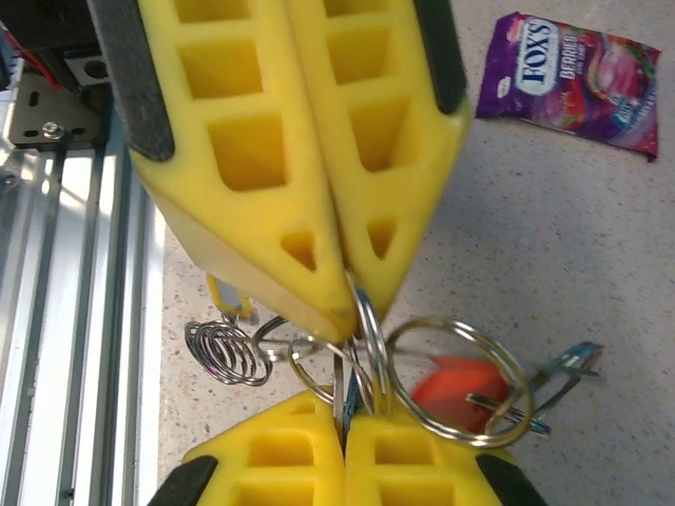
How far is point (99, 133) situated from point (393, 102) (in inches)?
13.49

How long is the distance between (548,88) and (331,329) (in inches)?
15.31

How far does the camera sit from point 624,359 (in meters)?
0.303

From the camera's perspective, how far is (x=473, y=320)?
30.4 cm

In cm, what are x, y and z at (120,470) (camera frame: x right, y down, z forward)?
(-13.4, 13.1, 25.1)

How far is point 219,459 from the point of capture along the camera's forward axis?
6.2 cm

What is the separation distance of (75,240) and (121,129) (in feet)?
0.341

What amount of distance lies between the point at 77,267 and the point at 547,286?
0.352 metres

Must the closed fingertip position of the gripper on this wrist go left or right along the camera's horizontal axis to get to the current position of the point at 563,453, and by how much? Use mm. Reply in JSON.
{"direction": "right", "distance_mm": 149}

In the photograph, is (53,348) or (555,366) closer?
(53,348)

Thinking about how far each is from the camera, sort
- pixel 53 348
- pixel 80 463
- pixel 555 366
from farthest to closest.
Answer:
pixel 555 366
pixel 53 348
pixel 80 463

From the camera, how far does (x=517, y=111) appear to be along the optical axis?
1.199 ft

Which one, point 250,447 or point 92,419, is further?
point 92,419

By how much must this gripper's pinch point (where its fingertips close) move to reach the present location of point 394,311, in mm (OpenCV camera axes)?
(39, 5, 209)

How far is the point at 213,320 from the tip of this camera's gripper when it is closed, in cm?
20.5

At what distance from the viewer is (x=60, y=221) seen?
12.05 inches

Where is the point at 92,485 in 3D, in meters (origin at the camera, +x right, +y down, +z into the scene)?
(-0.148, 0.137, 0.246)

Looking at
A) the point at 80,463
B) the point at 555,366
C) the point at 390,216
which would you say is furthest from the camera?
the point at 555,366

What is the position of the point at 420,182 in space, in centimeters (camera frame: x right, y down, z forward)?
(1.2, -1.1, 6.2)

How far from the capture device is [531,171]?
0.360 metres

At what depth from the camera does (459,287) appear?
12.34 inches

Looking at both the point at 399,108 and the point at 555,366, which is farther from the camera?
the point at 555,366

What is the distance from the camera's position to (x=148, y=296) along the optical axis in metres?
0.292

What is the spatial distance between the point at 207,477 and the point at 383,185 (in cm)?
4.9

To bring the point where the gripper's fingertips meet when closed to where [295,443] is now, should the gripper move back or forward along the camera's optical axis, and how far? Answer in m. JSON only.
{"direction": "back", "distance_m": 0.022}

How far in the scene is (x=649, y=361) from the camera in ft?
0.997

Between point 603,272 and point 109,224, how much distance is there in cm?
38.9
